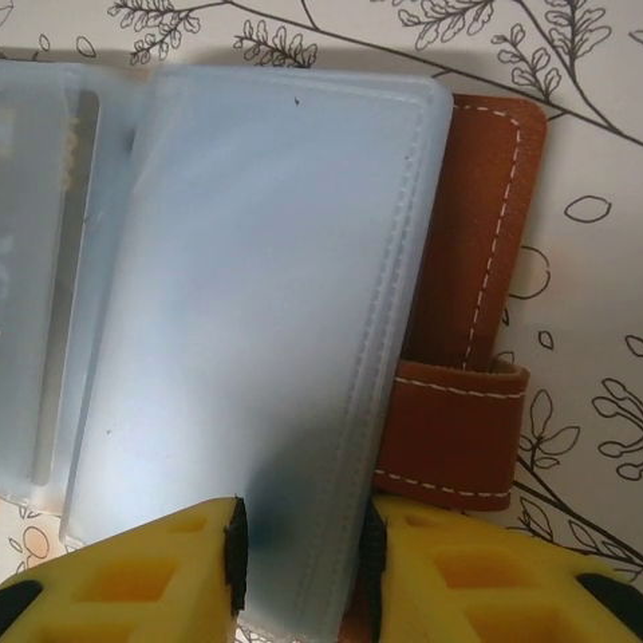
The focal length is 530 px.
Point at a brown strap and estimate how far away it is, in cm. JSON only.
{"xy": [456, 436], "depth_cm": 7.9}
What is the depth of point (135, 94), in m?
0.10
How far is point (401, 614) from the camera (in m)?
0.07
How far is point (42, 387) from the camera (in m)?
0.11
